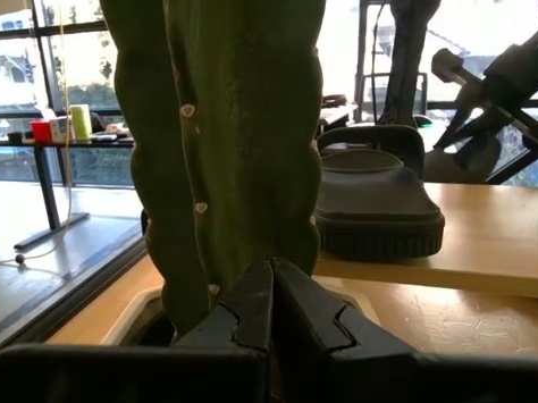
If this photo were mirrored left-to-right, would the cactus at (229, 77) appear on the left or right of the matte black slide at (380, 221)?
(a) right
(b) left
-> a
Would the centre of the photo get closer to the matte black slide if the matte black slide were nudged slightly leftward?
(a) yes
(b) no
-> a
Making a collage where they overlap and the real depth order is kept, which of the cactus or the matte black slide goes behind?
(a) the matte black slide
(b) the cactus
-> a
